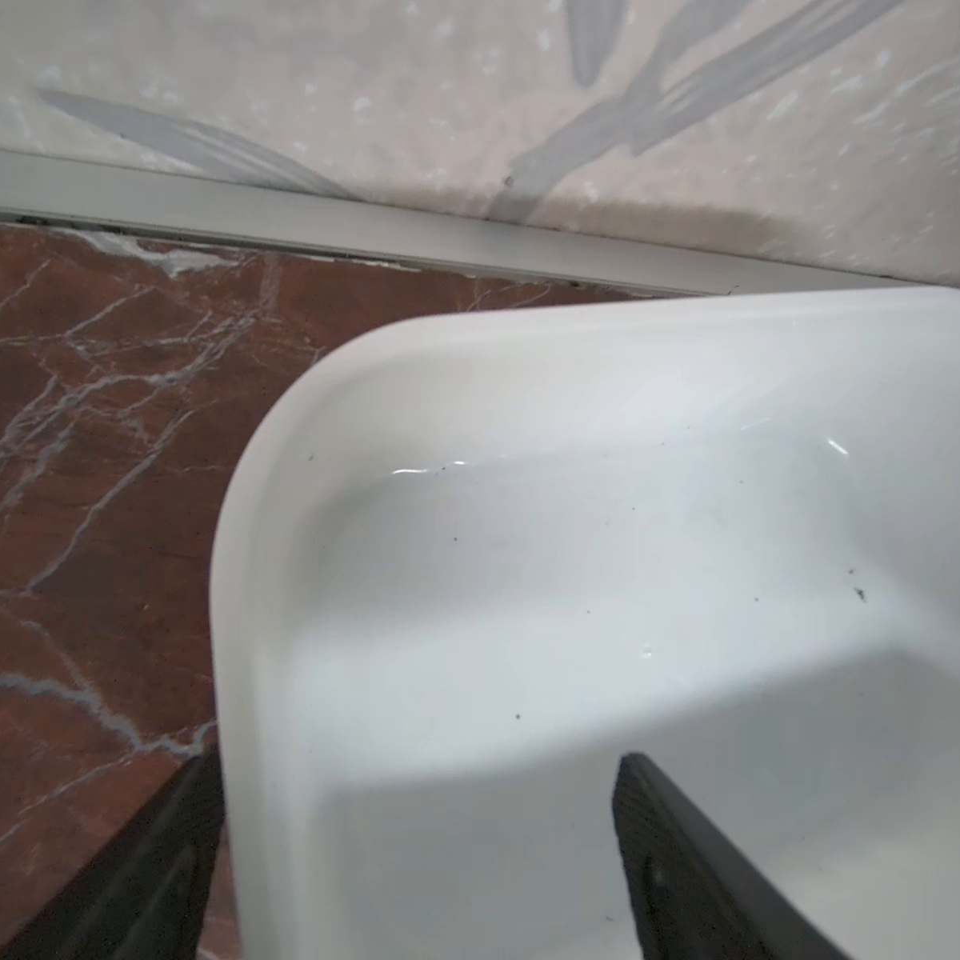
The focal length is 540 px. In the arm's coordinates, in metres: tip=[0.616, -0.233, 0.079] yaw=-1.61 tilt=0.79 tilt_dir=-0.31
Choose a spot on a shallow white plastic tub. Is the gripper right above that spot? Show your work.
Shallow white plastic tub: pixel (754, 538)
Where the gripper would land: (361, 732)
Offset right in the image ≈ 0.142 m
Offset up in the image ≈ 0.057 m
Image right, in the arm's axes = (cos(yaw), sin(yaw)) = (cos(-1.61), sin(-1.61)) = (-0.039, -0.999)
Image up, in the arm's axes = (-sin(yaw), cos(yaw)) = (0.999, -0.039)
Move = offset right · image right + offset up · image up = 0.142 · (-0.039, -0.999) + 0.057 · (0.999, -0.039) = (0.051, -0.144) m
Target = tip + move = (0.616, -0.233) + (0.051, -0.144) = (0.667, -0.377) m
Distance to move = √(0.051² + (-0.144)²) = 0.153 m
Lined up (within 0.02 m)? 0.153 ≥ 0.02, so no
